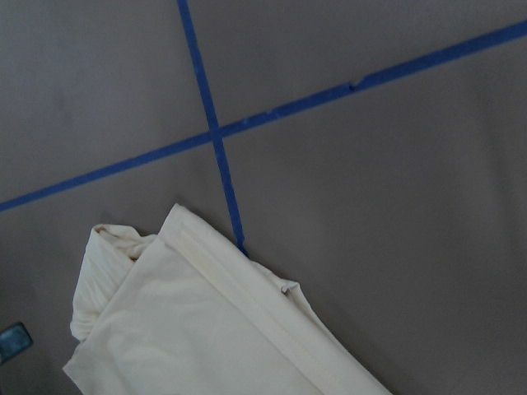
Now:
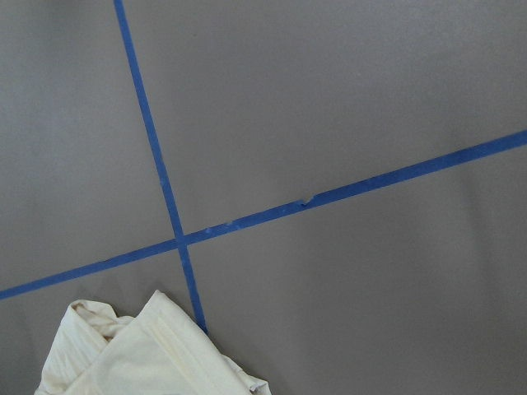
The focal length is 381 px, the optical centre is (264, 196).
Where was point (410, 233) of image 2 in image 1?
[470, 114]
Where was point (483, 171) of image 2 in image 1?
out of view
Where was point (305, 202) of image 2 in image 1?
[354, 85]
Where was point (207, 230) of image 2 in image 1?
[245, 121]
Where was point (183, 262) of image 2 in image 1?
[217, 155]
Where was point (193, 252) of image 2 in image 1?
[229, 145]
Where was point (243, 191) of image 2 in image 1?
[284, 76]
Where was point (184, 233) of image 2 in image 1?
[220, 124]
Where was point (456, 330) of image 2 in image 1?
[514, 218]
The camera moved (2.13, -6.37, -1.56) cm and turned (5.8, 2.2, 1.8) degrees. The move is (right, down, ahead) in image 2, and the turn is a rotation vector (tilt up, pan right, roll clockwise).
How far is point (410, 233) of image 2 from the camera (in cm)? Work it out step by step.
Match in image 1: (470, 114)
Lens distortion: small
Without the rotation = (470, 114) rotated by (-5.8, -2.2, -1.8) degrees = (446, 149)
Parallax in y = 149 − 233 = -84 px
Pixels from centre = 149 − 196 = -47 px
Depth = (focal length × move down − pixels from centre × move ahead) ÷ parallax = (381 × (-6.37) − (-47) × (-1.56)) ÷ (-84) = (-2426.97 − 73.32) ÷ (-84) = -2500.29 ÷ (-84) = 29.8 cm
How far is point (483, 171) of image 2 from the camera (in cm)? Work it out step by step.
Match in image 1: out of view, so can't triangulate
Depth by eye ≈ 28.1 cm
